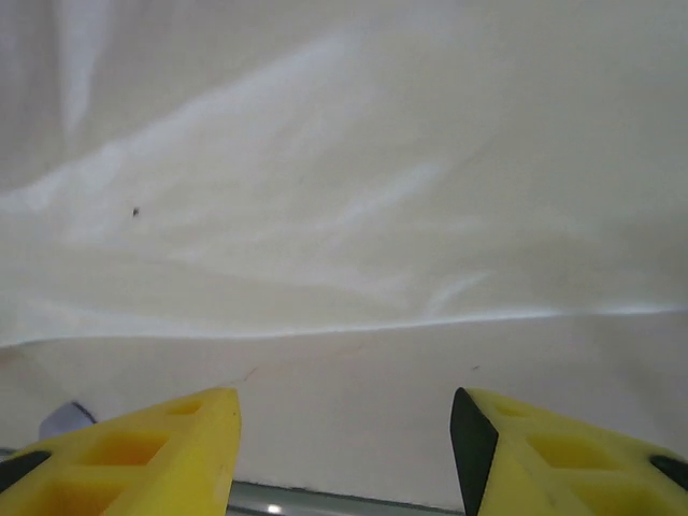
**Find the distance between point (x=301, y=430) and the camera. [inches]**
Roughly 8.6in.

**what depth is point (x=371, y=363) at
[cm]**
Roughly 17.6cm.

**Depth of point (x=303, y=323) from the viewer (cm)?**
Roughly 18.3cm.

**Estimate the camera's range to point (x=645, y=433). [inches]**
Roughly 5.4in.

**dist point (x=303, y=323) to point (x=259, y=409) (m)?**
Roughly 0.074m.

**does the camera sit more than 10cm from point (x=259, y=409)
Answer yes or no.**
Yes.

